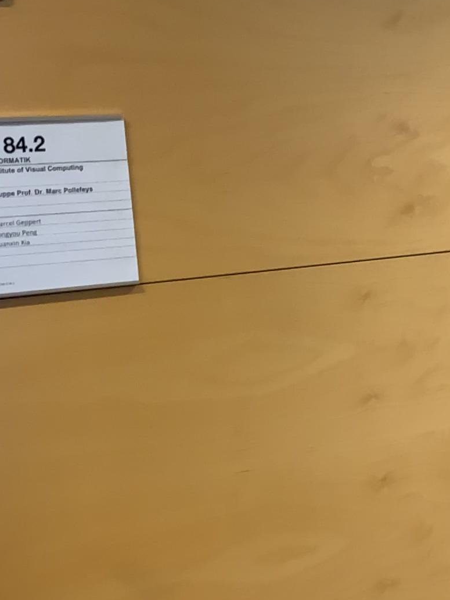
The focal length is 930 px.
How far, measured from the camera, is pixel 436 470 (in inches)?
53.1

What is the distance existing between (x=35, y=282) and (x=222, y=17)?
429 millimetres

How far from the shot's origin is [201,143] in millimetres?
1202

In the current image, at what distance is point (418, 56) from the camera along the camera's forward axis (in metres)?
1.34

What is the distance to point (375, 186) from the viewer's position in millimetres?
1312

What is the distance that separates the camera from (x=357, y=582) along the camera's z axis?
50.9 inches

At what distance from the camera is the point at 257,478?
4.05ft

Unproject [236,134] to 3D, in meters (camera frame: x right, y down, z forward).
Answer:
(0.01, -0.22, 1.22)

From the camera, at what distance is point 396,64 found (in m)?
1.32

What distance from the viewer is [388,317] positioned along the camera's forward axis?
132 cm

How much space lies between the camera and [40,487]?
1118mm

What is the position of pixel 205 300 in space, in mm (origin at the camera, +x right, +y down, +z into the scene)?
(-26, 0, 1207)

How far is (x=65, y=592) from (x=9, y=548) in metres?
0.09

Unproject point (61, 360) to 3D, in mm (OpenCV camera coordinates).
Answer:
(-201, 75, 1130)
